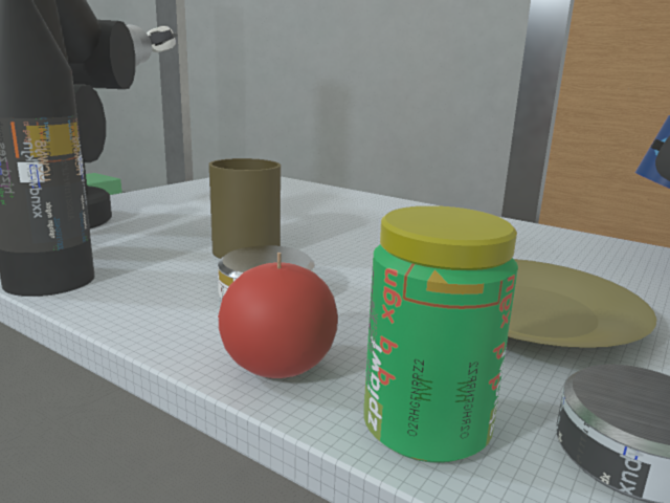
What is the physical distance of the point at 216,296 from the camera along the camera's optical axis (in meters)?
0.491

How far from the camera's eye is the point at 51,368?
1870mm

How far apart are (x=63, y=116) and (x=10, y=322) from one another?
18.3 centimetres

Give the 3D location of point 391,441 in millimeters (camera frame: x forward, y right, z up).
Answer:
(290, 30, -102)

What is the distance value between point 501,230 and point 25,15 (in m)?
0.399

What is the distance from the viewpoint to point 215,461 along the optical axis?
1.457 meters

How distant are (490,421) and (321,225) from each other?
45.7 centimetres

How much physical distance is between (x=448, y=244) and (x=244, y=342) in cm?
14.9

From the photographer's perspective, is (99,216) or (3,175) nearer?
(3,175)

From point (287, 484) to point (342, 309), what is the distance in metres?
1.066

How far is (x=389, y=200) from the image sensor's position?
87.2 centimetres

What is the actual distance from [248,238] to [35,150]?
20.7cm

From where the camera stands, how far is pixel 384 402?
288 millimetres

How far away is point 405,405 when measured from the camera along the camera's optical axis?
0.914 feet

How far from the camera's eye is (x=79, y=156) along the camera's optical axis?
0.479 meters

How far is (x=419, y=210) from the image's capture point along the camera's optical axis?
0.987ft

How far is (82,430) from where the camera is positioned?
156.6 cm

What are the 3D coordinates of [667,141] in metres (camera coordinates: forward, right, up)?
(0.566, 0.353, 0.116)

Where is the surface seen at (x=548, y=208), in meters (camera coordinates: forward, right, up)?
(2.503, 0.993, 0.202)
